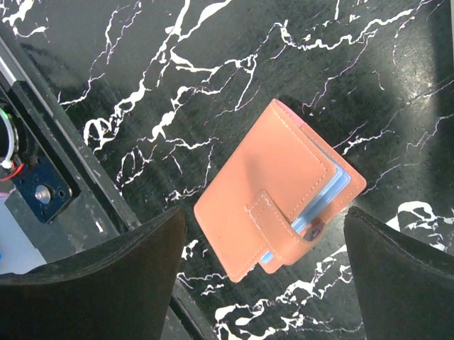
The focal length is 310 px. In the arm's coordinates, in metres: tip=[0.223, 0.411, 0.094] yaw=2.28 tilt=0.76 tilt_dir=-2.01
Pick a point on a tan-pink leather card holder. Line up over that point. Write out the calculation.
Tan-pink leather card holder: at (277, 171)
Where the gripper would land: (284, 195)
Error right in the picture ≈ -0.007 m
Error up in the picture ≈ 0.012 m
Picture right, in the arm's axes = (cos(yaw), sin(yaw)) = (cos(2.28), sin(2.28)) = (-0.651, 0.759)
Picture up, in the arm's axes = (-sin(yaw), cos(yaw)) = (-0.759, -0.651)
Move = error right · picture right + error up · picture up = -0.007 · (-0.651, 0.759) + 0.012 · (-0.759, -0.651) = (-0.005, -0.013) m
New position = tip + move = (0.223, 0.411) + (-0.005, -0.013) = (0.218, 0.398) m
Distance to move = √((-0.005)² + (-0.013)²) = 0.014 m
Already lined up (within 0.02 m)? 0.014 < 0.02, so yes
